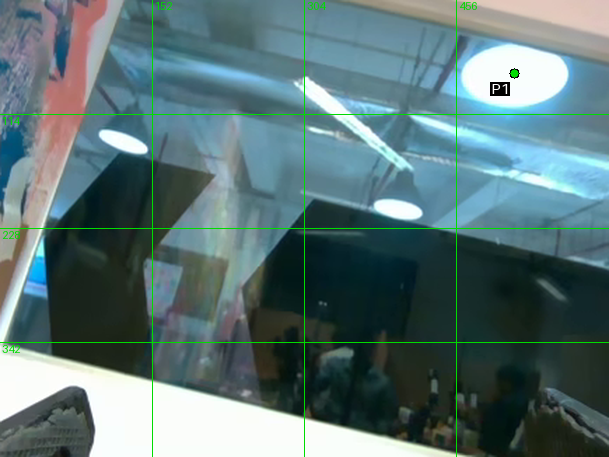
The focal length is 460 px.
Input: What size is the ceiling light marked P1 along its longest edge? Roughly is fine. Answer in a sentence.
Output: The span of the ceiling light marked P1 along its longest direction is 9 inches.
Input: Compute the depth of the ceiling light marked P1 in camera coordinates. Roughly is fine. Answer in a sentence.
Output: The distance from the camera to the ceiling light marked P1 comes out to 38 inches.
